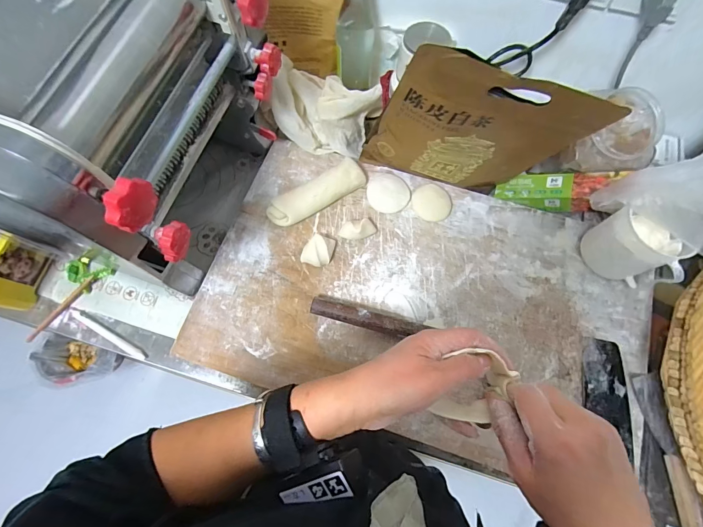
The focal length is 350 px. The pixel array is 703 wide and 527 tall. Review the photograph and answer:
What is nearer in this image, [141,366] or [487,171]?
[487,171]

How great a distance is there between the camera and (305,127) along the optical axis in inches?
23.11

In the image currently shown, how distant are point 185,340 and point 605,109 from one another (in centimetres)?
58.1

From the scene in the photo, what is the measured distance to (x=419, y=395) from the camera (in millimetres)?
259

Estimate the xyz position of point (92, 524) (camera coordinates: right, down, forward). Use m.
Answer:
(-0.166, 0.167, 0.226)

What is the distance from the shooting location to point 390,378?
26.8cm

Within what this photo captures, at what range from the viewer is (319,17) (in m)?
0.57

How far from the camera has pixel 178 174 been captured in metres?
0.45

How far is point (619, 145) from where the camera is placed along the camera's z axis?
1.632 ft

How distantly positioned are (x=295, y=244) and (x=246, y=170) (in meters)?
0.19

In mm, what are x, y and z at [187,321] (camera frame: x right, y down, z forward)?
(-236, 83, 507)

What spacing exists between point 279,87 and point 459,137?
289 mm

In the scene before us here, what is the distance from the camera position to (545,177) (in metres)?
0.55

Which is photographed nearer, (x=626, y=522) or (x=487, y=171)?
(x=626, y=522)

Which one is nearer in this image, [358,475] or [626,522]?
[626,522]

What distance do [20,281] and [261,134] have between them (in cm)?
42.5

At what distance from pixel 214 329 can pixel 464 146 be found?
427 mm

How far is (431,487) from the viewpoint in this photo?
1.195ft

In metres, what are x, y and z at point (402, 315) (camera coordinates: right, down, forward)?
(0.074, 0.077, 0.516)

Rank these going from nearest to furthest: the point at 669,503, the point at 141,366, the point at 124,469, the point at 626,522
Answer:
1. the point at 626,522
2. the point at 124,469
3. the point at 669,503
4. the point at 141,366

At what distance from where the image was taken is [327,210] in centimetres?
56.9

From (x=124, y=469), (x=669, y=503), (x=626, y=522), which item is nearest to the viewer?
(x=626, y=522)
